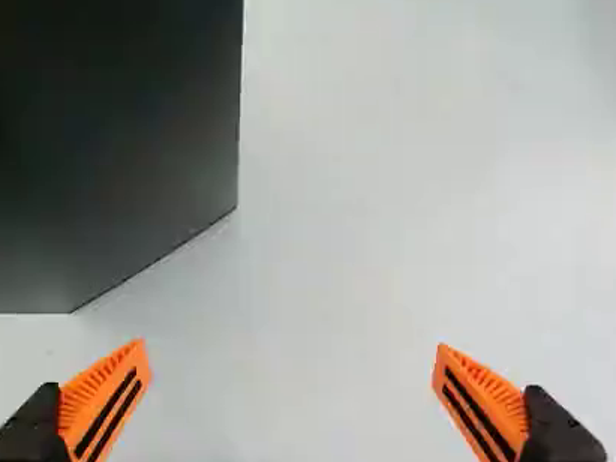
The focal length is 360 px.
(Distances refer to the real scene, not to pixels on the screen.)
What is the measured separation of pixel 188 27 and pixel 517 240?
3.440ft

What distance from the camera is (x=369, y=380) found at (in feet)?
2.875

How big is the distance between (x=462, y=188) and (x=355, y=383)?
626mm

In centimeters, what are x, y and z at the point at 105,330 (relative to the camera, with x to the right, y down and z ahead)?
(-45.8, 22.5, 77.4)

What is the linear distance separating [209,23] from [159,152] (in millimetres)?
173

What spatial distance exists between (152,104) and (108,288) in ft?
1.852

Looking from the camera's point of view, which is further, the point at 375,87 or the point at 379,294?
the point at 375,87

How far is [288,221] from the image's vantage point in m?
0.935

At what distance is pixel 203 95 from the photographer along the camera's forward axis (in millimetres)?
403

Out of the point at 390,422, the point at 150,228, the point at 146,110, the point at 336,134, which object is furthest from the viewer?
the point at 336,134

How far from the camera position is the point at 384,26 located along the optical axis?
44.93 inches

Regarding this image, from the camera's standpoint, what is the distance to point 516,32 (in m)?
1.233

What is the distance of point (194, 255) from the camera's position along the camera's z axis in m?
0.859

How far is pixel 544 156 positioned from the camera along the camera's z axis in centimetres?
114.7

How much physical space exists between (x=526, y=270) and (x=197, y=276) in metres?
0.916

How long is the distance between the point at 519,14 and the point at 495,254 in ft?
2.614

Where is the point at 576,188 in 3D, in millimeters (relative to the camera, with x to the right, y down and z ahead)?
(818, -126, 1144)

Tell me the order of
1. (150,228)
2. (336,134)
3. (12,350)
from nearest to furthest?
(150,228), (12,350), (336,134)

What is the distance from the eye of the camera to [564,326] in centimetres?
102.8

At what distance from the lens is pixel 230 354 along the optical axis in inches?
32.10

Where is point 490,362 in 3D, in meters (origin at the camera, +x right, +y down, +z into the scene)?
(0.494, 0.356, 0.952)

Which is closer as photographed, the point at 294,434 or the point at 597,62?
the point at 294,434

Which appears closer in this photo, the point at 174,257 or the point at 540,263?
the point at 174,257
